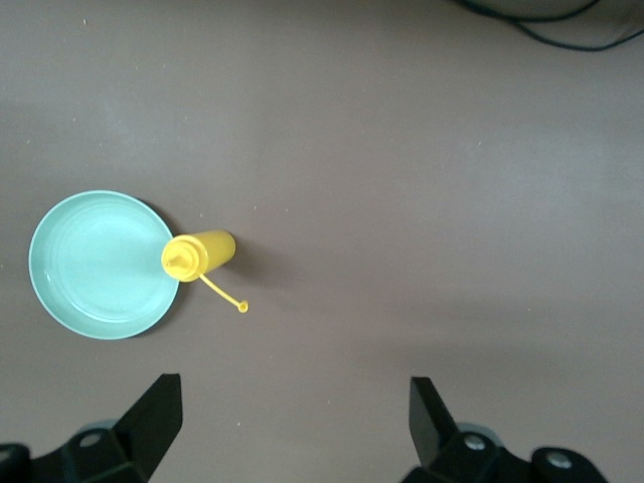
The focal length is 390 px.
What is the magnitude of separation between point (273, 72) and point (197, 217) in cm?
21.9

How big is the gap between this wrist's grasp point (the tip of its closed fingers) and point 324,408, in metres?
0.43

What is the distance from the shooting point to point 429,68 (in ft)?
1.70

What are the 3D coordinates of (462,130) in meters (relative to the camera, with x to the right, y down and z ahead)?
(0.187, -0.153, 0.526)

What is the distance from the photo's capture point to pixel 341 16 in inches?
20.06

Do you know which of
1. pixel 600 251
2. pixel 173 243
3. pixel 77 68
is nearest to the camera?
pixel 173 243

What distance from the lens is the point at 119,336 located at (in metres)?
0.52

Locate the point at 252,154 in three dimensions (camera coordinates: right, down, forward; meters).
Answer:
(-0.098, -0.120, 0.524)

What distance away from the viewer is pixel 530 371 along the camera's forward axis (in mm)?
559

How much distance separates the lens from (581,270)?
1.793ft

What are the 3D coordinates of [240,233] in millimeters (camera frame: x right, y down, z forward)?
(-115, -13, 534)

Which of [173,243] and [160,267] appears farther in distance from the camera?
[160,267]

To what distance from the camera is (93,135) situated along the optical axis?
0.52 metres

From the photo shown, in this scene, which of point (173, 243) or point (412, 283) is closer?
point (173, 243)

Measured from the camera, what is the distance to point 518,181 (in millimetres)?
534

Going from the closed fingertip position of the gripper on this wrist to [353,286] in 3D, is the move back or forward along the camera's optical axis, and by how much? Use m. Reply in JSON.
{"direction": "forward", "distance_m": 0.379}

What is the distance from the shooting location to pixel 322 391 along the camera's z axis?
0.56 meters

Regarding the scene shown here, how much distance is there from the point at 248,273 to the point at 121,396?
0.26m

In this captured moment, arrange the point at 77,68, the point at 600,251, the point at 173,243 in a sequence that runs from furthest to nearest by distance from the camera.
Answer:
1. the point at 600,251
2. the point at 77,68
3. the point at 173,243

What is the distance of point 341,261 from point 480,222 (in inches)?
7.86

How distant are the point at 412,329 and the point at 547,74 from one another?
0.39 meters

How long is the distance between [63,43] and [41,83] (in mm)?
60

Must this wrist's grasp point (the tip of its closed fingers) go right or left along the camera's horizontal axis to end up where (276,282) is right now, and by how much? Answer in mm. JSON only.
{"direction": "left", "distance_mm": 56}

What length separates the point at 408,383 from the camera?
0.56 metres

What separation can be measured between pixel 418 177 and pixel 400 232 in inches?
3.10

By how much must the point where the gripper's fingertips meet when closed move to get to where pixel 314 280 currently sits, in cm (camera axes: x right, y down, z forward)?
(-0.3, -0.9, 37.8)
